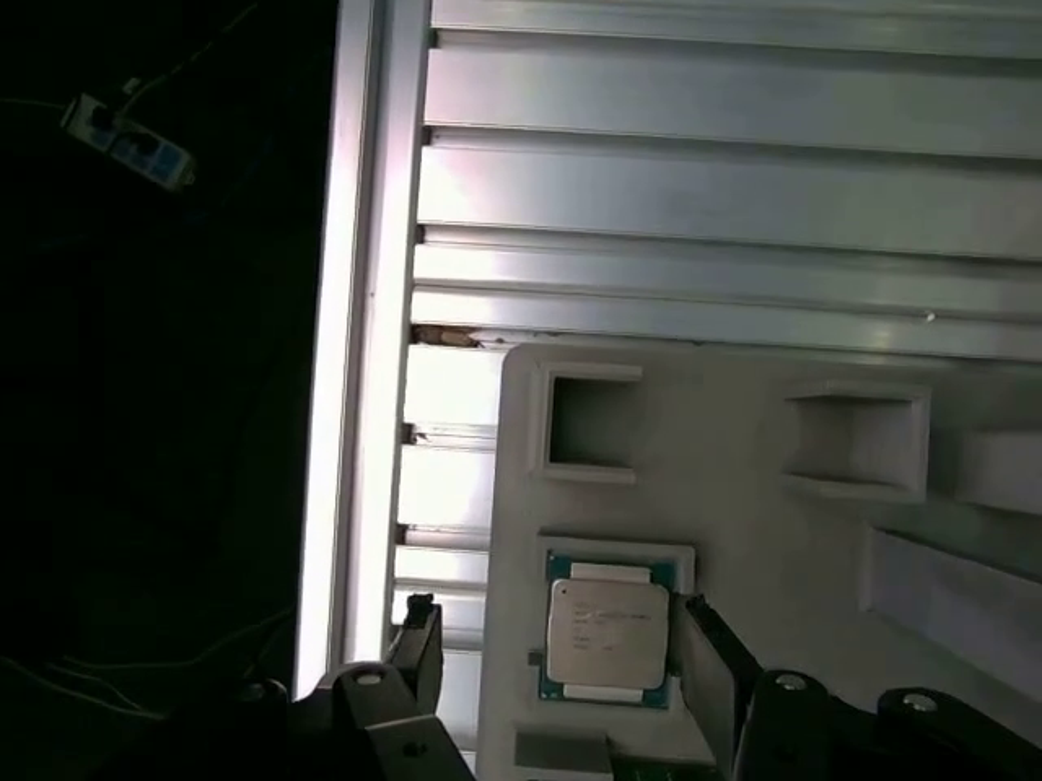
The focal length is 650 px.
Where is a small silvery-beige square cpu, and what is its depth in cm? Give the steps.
Location: (609, 625)
Endpoints: (547, 631), (666, 638)
Apparent size = √((666 − 547)² + (638 − 631)²) = 119 px
Real size ≈ 4.2 cm
Depth = focal length × real size ÷ apparent size = 650 × 4.2 ÷ 119 = 22.9 cm
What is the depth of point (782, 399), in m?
0.245
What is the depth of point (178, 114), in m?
1.098
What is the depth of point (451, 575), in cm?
25.5
